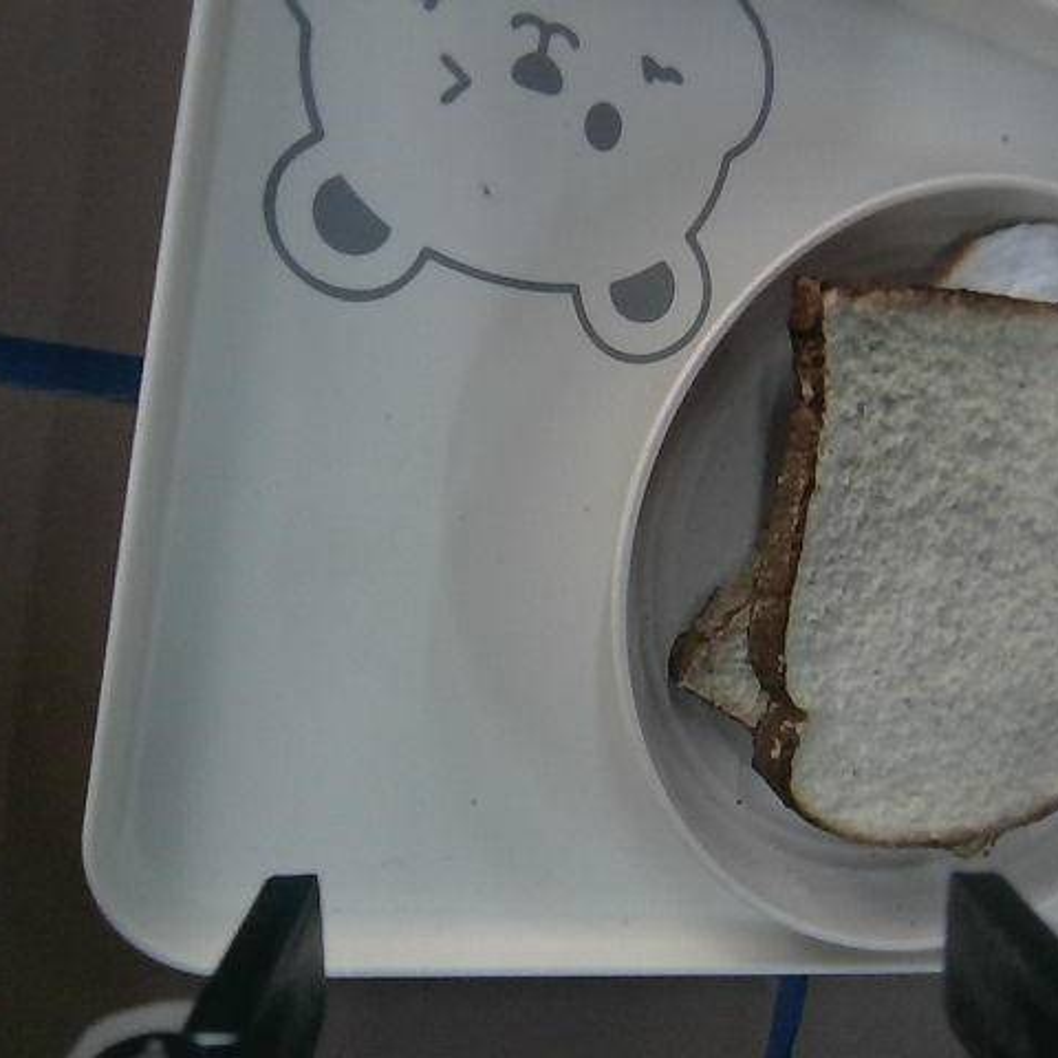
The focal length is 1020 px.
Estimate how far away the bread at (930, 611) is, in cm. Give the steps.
Real size ≈ 13.0 cm
Edge pixels: (854, 837), (1033, 305)
Apparent size = √((1033 − 854)² + (837 − 305)²) = 561 px
Depth = focal length × real size ÷ apparent size = 1020 × 13.0 ÷ 561 = 23.6 cm
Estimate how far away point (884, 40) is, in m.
0.25
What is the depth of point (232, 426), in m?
0.21
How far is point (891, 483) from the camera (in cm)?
22.8
